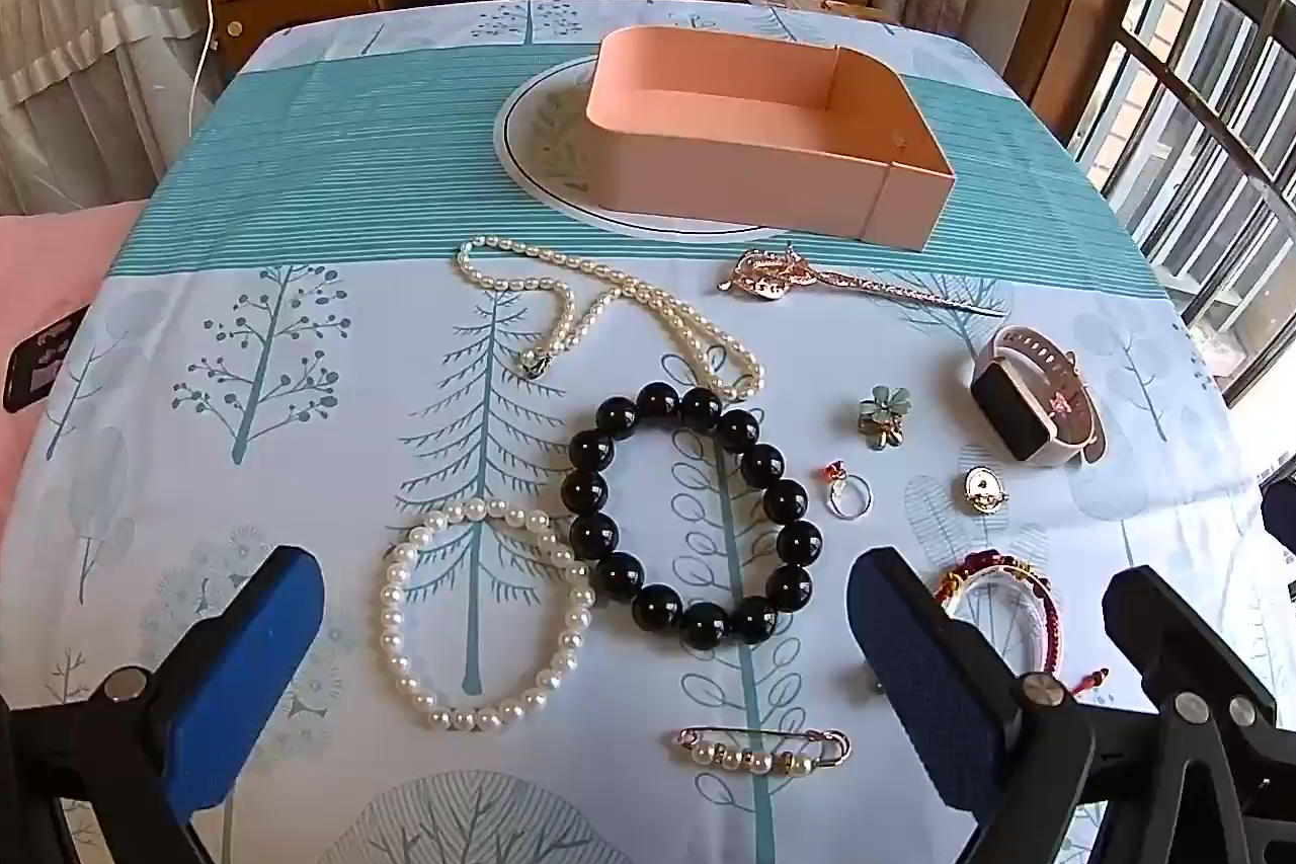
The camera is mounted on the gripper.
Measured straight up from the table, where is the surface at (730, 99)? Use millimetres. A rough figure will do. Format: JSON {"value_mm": 0}
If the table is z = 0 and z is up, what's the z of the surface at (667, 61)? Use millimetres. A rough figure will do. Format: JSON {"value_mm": 23}
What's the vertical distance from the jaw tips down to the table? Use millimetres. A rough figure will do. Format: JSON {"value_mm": 69}
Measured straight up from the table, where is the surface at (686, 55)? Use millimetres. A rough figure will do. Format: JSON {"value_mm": 29}
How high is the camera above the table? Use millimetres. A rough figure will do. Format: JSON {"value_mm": 196}
